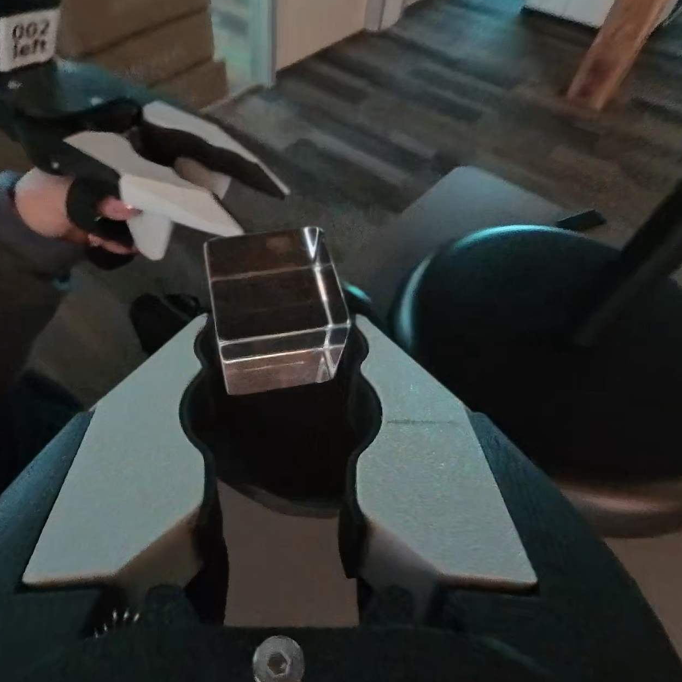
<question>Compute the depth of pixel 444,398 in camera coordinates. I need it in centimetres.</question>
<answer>Around 10.1 cm.</answer>
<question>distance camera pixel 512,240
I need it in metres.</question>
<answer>Somewhere near 0.376 m.</answer>
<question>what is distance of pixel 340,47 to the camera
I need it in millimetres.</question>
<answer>2643 mm or so.</answer>
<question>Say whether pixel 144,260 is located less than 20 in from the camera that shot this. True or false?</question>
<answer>False</answer>
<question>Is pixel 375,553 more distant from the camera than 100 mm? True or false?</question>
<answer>False</answer>
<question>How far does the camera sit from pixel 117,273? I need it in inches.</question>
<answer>55.2 in or so.</answer>
